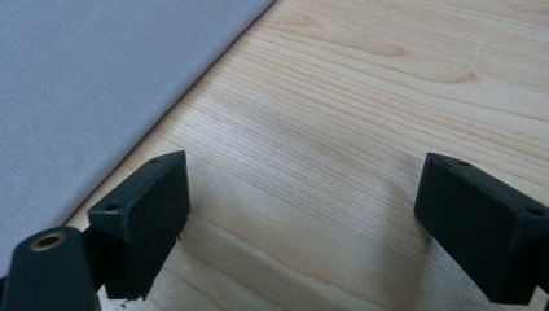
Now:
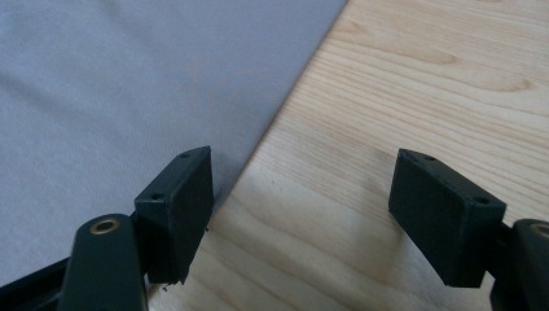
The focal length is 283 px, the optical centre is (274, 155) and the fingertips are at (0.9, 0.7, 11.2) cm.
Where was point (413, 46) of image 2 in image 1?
[363, 38]
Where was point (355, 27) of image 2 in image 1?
[306, 20]
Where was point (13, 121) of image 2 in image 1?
out of view
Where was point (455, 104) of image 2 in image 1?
[398, 95]
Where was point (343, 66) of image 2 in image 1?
[289, 58]
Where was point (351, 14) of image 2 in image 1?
[303, 8]
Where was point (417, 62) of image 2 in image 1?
[365, 54]
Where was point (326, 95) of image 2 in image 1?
[269, 86]
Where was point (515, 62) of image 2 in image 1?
[462, 54]
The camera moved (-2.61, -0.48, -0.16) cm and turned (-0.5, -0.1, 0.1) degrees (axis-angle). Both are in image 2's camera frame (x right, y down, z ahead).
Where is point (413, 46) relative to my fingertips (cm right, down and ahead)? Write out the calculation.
Match in image 1: (363, 38)
Lens distortion: small
With the camera's turn undone = (363, 38) rotated by (0.5, 0.1, -0.1) degrees = (364, 35)
Parallax in x = 364 - 413 = -49 px
Pixels from centre = 364 - 274 = 90 px
Depth = (focal length * move right - pixels from centre * move ahead) / parallax = (283 * (-2.61) - 90 * (-0.16)) / (-49) = (-738.63 - (-14.4)) / (-49) = -724.23 / (-49) = 14.8 cm
Right of the camera ≈ 7.4 cm
Down from the camera ≈ -5.8 cm
From the fingertips = (right, down, depth) - fingertips = (7.4, -5.8, 14.8) - (0.9, 0.7, 11.2) = (6.5, -6.5, 3.6) cm
Is that point where the fingertips would close? no
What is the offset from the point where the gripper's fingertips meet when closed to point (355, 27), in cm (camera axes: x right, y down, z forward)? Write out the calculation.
Match in image 1: (306, 20)
Lens distortion: small
With the camera's turn undone = (306, 20) rotated by (0.5, 0.1, -0.1) degrees = (306, 17)
Parallax in x = 306 - 355 = -49 px
Pixels from centre = 306 - 274 = 32 px
Depth = (focal length * move right - pixels from centre * move ahead) / parallax = (283 * (-2.61) - 32 * (-0.16)) / (-49) = (-738.63 - (-5.12)) / (-49) = -733.51 / (-49) = 15.0 cm
Right of the camera = (x - centre x) * depth / focal length = (355 - 274) * 15.0 / 283 = 4.3 cm
Down from the camera = (y - centre y) * depth / focal length = (27 - 155) * 15.0 / 283 = -6.8 cm
From the fingertips = (right, down, depth) - fingertips = (4.3, -6.8, 15.0) - (0.9, 0.7, 11.2) = (3.4, -7.5, 3.8) cm
Is that point where the fingertips would close? no
